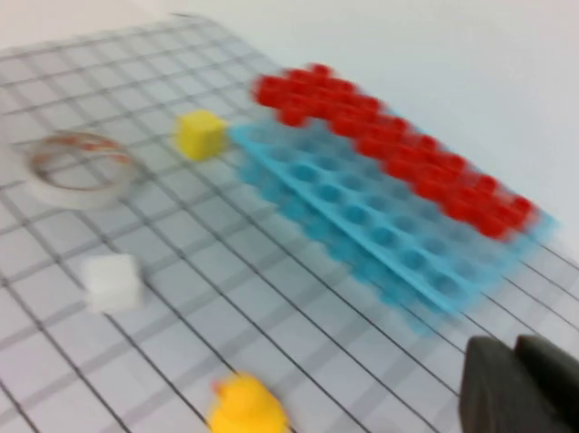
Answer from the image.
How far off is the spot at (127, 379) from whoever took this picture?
Estimated at 14.8 inches.

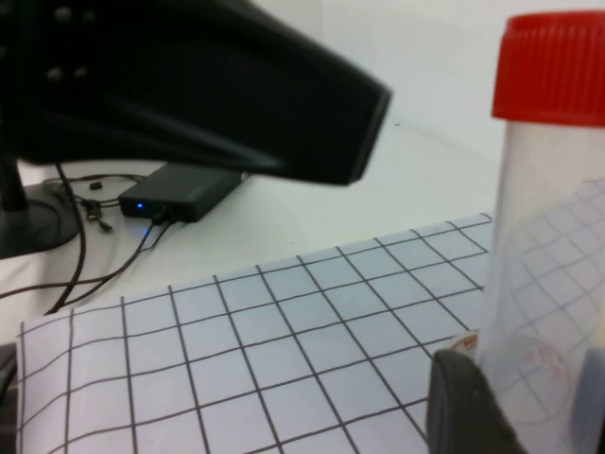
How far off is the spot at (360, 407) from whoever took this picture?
Estimated at 14.5 inches.

